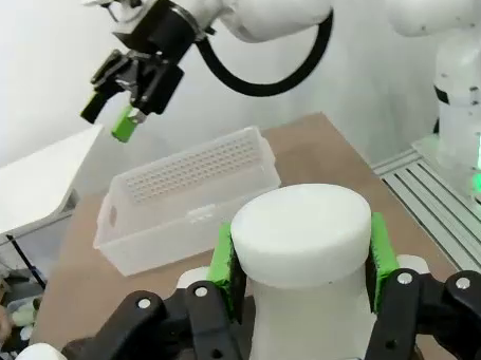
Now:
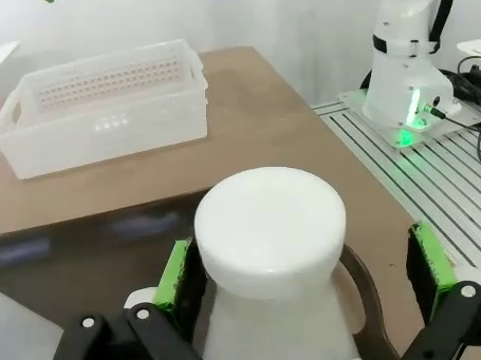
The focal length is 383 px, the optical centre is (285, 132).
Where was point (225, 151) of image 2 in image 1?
hidden
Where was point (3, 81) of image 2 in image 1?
[93, 161]
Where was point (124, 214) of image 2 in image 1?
hidden
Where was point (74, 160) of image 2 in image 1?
[171, 257]
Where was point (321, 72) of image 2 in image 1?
[398, 109]
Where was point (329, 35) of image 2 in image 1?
[399, 72]
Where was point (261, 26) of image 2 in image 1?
[332, 76]
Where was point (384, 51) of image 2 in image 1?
[446, 102]
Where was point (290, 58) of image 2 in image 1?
[365, 101]
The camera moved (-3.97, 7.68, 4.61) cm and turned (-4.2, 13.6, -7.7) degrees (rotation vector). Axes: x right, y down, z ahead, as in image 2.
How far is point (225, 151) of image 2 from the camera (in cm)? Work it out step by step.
Same point in image 1: hidden, so can't triangulate
Estimated depth ~ 46.1 cm
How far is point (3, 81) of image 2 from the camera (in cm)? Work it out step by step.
Same point in image 1: (93, 161)
Lens distortion: too large to triangulate
Estimated depth ~ 104.7 cm
